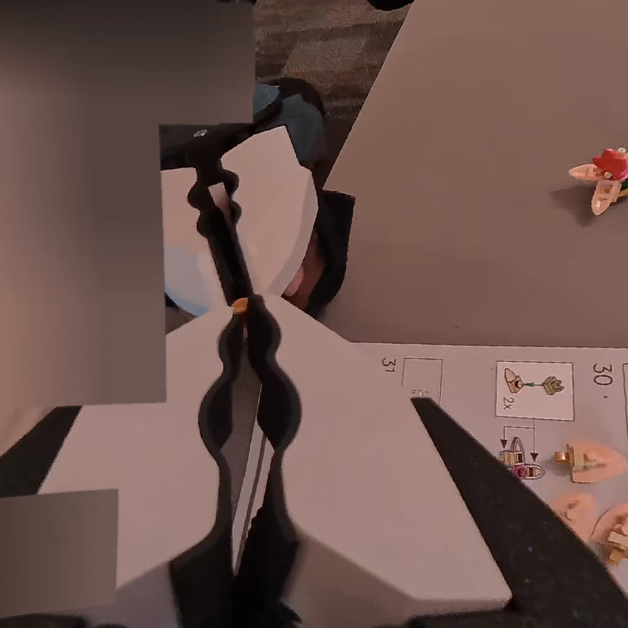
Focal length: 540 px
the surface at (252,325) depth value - 4.7 in
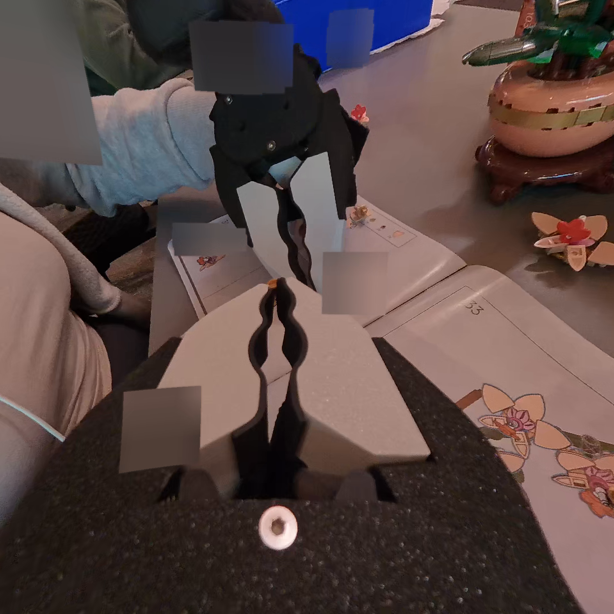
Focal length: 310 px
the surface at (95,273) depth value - 12.4 in
